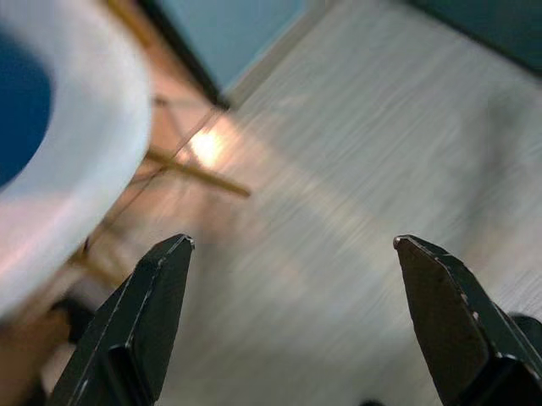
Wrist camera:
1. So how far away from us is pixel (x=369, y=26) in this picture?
around 79.6cm
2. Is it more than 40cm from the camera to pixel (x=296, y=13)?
yes
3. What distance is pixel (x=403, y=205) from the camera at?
around 68.5cm
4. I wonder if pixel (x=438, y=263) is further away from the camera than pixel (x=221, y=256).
no
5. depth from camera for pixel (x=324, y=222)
around 71.5cm
